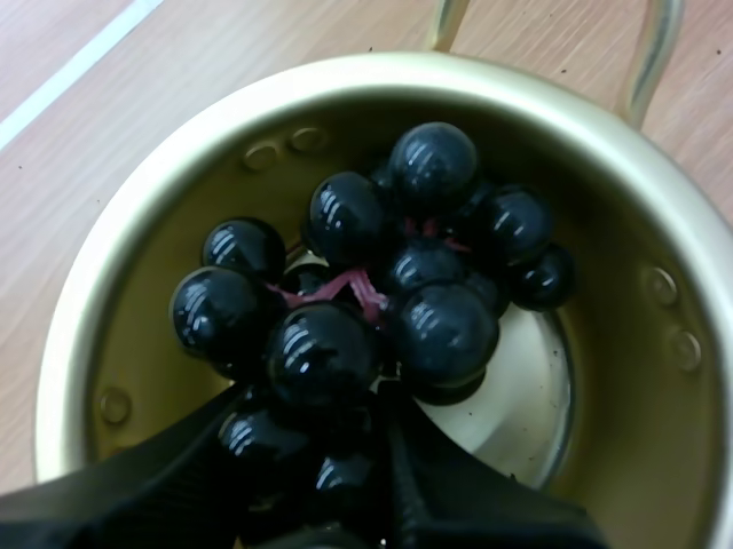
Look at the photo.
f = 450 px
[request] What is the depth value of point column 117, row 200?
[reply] 0.112 metres.
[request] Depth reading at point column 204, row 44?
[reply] 0.205 metres.
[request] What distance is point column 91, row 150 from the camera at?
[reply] 0.204 metres.
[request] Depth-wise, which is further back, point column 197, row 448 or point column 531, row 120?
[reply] Point column 531, row 120.
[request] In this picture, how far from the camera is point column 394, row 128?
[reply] 0.120 metres.
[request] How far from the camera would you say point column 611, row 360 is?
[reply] 0.127 metres.
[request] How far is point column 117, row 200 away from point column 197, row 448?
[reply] 0.070 metres.
